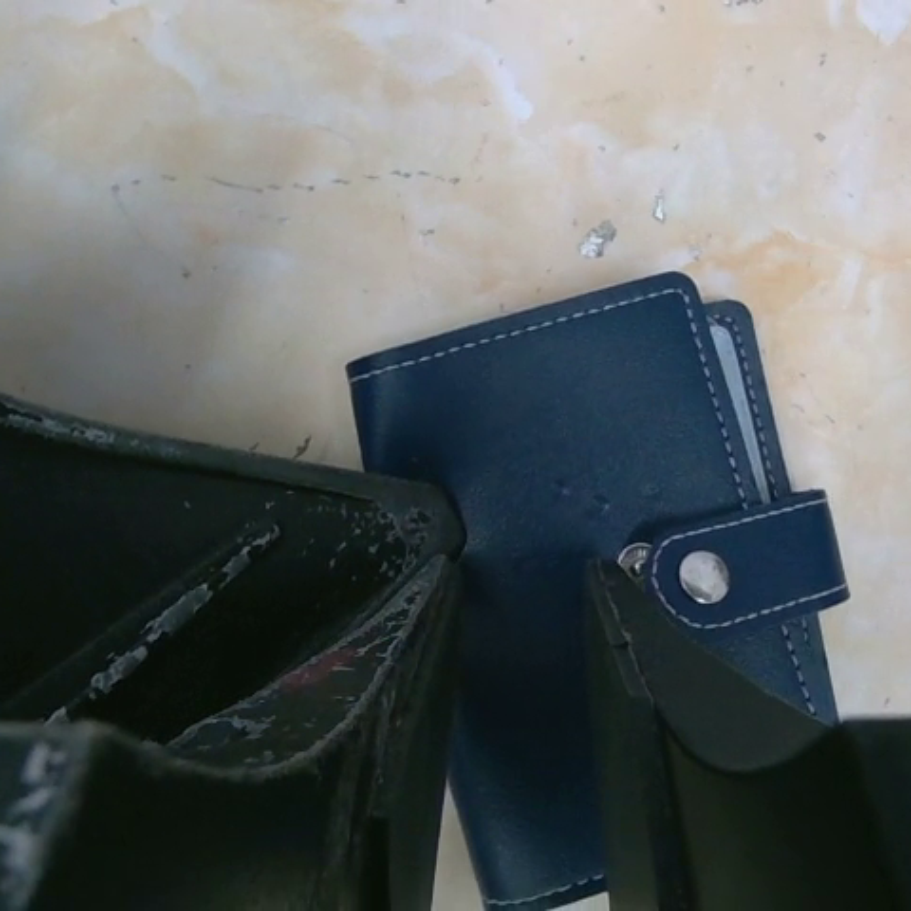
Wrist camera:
Query: In the camera image, which side of the silver snap near (703, 570) is the hand on: right or left?
Result: Left
Query: Looking at the picture, are the fingertips to the right or to the left of the blue wallet near (581, 412)?
Result: Left
Query: Hey, if I nudge the gripper 60 millimetres forward, are the fingertips going to end up past the blue wallet near (581, 412)? Answer yes or no.
Result: Yes
Query: For the blue wallet near (581, 412) to reach the silver snap near (703, 570), which vertical direction in the image does it need to move?
Result: Down
